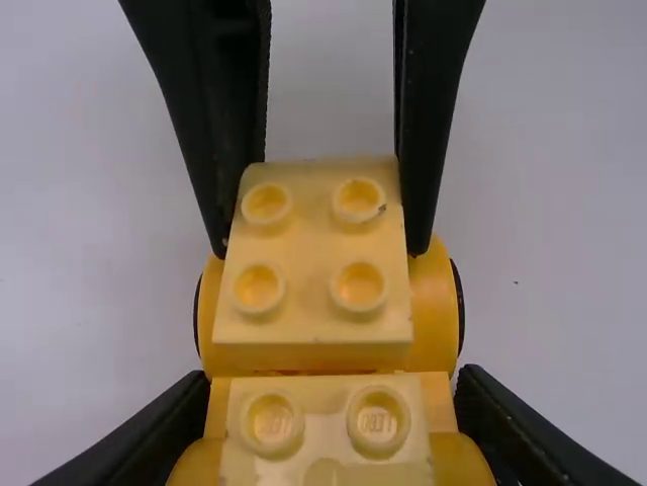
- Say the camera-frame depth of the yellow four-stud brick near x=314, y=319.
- about 6.7 centimetres
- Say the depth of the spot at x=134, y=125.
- about 17.0 centimetres
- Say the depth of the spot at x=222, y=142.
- about 7.3 centimetres
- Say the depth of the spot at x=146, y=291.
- about 12.2 centimetres
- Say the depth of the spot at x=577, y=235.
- about 12.6 centimetres
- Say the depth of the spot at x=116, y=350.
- about 11.1 centimetres
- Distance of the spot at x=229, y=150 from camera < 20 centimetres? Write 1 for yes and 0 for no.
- 1
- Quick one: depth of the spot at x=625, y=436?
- about 9.3 centimetres
